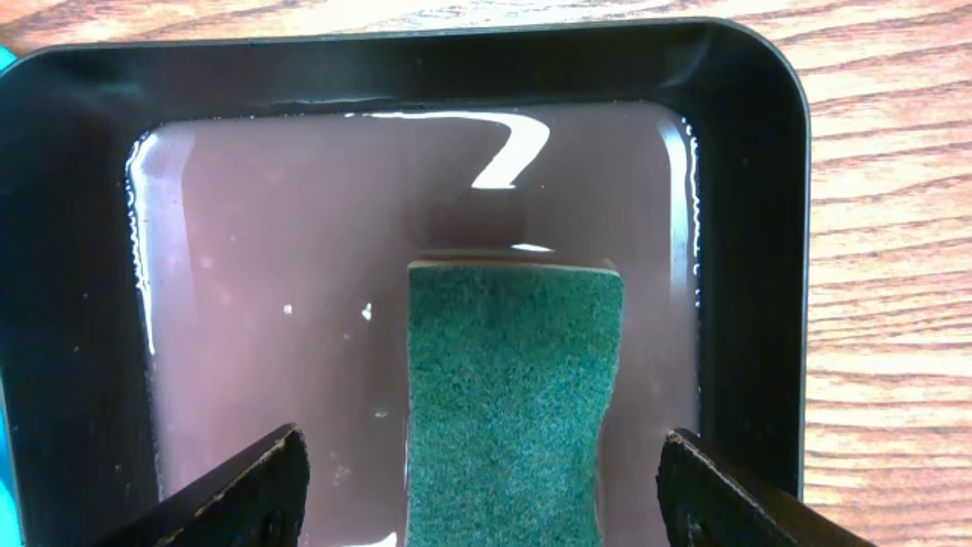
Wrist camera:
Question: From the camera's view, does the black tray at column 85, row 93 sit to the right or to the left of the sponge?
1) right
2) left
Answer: 2

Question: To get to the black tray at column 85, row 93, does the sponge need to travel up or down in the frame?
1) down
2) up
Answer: 2

